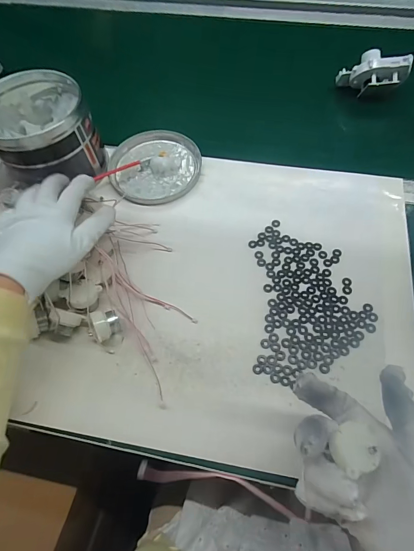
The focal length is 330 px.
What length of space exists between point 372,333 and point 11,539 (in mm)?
543

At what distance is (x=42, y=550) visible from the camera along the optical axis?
0.460 metres

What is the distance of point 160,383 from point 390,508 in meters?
0.214

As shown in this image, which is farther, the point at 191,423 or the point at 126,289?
the point at 126,289

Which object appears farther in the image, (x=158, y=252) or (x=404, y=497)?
(x=158, y=252)

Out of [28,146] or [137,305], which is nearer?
[137,305]

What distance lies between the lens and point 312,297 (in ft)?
1.204

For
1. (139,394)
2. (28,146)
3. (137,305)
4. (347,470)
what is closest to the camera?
(347,470)

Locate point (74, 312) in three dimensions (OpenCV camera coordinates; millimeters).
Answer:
(-146, 41, 367)

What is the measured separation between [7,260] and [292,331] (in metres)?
0.286

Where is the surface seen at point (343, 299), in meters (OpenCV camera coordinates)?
(0.154, 0.027, 0.363)

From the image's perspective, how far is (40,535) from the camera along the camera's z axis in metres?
0.464

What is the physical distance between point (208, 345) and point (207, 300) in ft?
0.173

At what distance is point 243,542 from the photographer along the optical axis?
33.8cm

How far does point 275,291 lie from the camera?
0.374 metres

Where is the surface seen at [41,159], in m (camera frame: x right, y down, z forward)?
(-0.204, -0.144, 0.418)

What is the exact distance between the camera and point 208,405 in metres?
0.320

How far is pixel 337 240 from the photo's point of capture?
40.1 cm

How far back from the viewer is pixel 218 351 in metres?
0.348

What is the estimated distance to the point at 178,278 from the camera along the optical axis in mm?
391

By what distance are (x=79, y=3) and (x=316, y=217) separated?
0.730 m

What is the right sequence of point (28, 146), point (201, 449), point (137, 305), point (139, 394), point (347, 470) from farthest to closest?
point (28, 146) > point (137, 305) > point (139, 394) > point (201, 449) > point (347, 470)

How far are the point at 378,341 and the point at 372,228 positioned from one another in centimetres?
15.0
